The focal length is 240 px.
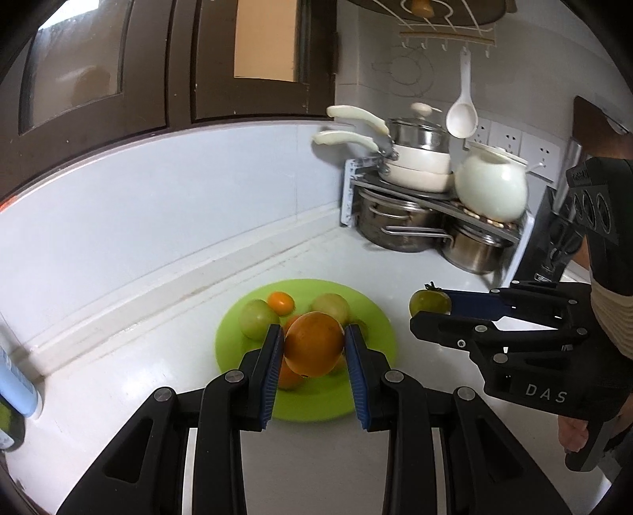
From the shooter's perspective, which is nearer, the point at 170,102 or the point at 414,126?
the point at 170,102

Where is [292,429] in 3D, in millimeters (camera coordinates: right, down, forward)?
(-21, 159, 204)

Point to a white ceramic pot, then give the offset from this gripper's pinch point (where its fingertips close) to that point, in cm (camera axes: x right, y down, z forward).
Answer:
(491, 186), offset (29.8, -17.3, 18.2)

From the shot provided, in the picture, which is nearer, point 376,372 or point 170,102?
point 376,372

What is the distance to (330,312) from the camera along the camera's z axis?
288 millimetres

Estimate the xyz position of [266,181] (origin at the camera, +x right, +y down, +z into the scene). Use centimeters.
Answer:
(-8.3, -15.5, 40.5)

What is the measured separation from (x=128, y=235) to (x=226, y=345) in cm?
20.5

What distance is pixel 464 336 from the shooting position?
10.9 cm

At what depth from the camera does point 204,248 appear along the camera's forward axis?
14.49 inches

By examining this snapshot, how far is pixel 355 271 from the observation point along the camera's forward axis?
43.8 centimetres

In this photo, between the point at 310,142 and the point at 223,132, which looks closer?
the point at 223,132

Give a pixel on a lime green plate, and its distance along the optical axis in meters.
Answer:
(380,321), 0.309 meters

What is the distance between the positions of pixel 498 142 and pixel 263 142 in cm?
53.3

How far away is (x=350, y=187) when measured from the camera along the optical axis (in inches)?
20.42

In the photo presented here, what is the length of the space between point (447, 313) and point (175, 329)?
0.337 m

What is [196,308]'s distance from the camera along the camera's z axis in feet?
1.125

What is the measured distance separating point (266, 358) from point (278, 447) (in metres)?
0.168

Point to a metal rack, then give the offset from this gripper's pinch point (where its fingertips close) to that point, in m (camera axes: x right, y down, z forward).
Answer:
[419,198], offset (0.203, -0.169, 0.290)

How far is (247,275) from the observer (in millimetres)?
418

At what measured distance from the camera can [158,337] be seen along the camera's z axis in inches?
11.31
